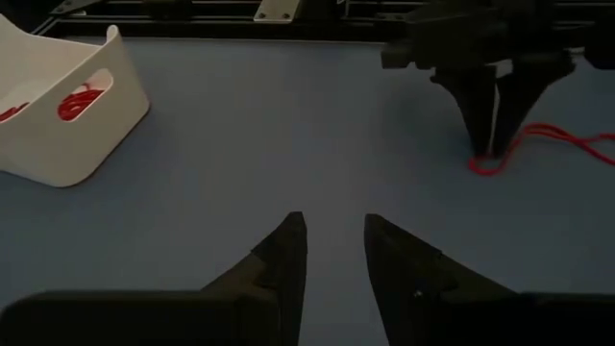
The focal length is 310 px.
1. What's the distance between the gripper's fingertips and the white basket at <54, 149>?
250 millimeters
